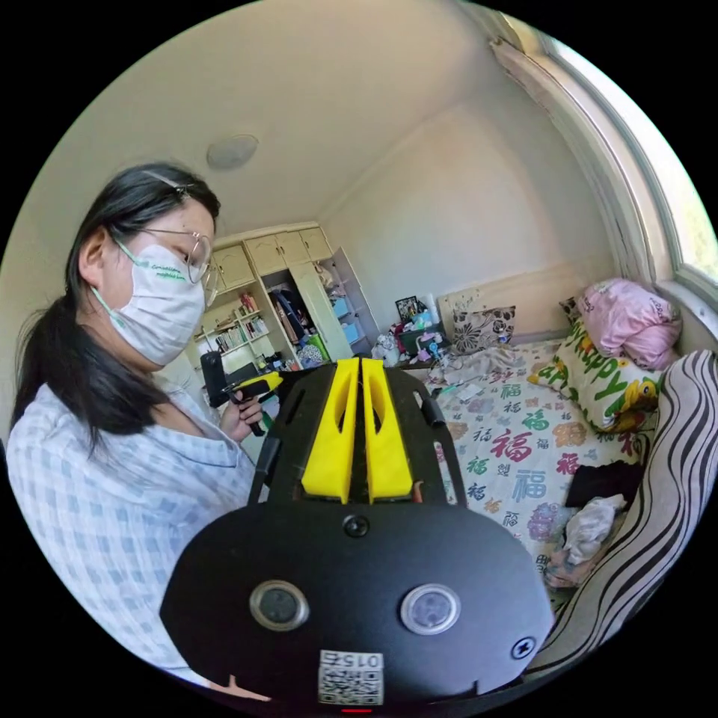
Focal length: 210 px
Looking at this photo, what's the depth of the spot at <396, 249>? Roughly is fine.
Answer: 7 ft
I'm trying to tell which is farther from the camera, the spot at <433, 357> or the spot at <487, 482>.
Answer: the spot at <433, 357>
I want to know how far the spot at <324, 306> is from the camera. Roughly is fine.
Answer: 9 ft
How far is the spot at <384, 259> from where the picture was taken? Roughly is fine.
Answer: 8 ft
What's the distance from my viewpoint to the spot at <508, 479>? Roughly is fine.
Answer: 2 ft
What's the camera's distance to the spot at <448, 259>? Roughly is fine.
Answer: 6 ft
